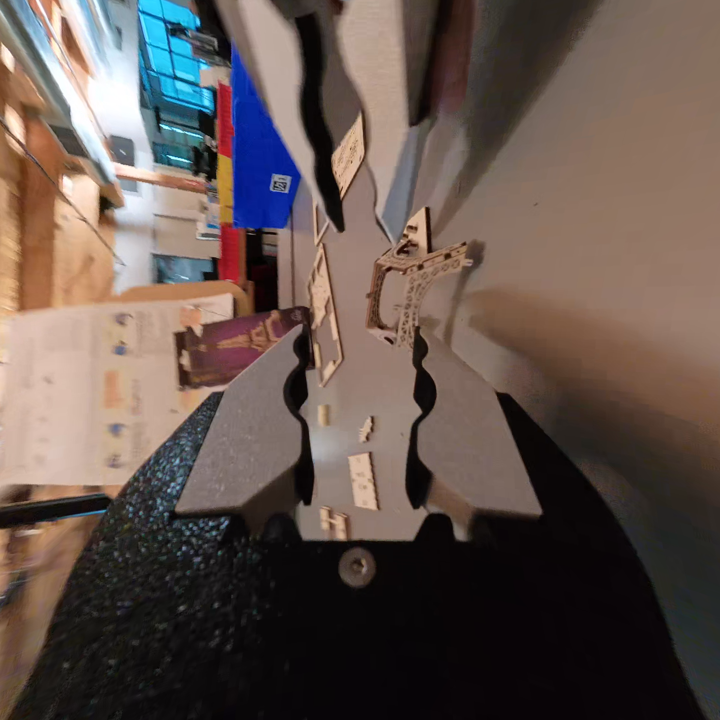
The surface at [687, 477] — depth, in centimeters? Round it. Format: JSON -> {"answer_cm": 8}
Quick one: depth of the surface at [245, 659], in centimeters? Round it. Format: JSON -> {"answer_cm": 4}
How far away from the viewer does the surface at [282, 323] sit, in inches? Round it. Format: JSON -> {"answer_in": 17}
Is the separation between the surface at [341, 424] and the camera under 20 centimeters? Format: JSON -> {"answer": false}
